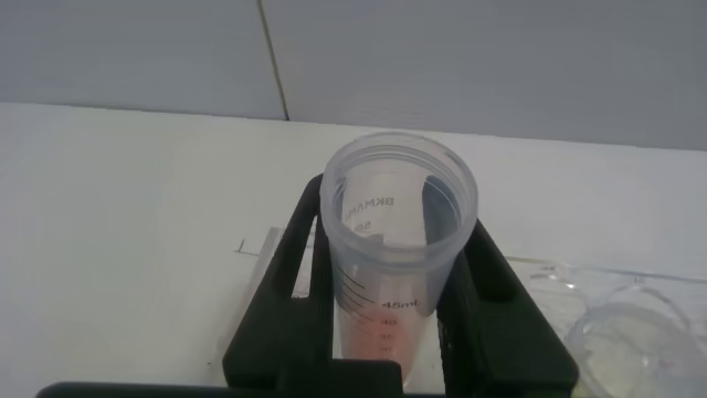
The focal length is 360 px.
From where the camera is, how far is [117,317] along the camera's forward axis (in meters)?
0.24

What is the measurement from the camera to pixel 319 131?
34.6 centimetres

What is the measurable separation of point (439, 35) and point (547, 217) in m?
0.16

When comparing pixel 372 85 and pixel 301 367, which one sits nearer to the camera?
pixel 301 367

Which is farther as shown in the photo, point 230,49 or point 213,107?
point 213,107

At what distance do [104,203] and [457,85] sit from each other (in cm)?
31.5

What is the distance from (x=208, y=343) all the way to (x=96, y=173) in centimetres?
21.4

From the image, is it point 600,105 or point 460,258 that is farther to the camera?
point 600,105

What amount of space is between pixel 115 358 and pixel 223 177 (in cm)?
15.6

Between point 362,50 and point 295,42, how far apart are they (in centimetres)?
5.6

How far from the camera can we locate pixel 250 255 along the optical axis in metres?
0.26

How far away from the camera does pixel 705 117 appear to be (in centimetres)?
27.8

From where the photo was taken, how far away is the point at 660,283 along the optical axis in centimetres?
23.2

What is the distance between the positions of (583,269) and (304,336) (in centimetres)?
24.2

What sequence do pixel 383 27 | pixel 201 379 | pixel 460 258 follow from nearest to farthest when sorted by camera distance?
pixel 460 258
pixel 201 379
pixel 383 27

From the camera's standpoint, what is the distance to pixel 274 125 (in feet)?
1.17

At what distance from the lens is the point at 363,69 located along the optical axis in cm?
30.2

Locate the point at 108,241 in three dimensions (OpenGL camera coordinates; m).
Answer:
(-0.189, -0.030, -0.277)

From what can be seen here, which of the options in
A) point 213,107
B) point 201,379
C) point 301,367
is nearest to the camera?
point 301,367

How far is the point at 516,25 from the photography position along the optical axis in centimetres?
25.4

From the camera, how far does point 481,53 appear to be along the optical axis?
0.898 feet

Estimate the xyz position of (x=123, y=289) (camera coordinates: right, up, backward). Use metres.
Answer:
(-0.160, -0.061, -0.250)

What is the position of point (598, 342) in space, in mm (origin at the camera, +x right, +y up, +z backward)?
(147, -82, -210)
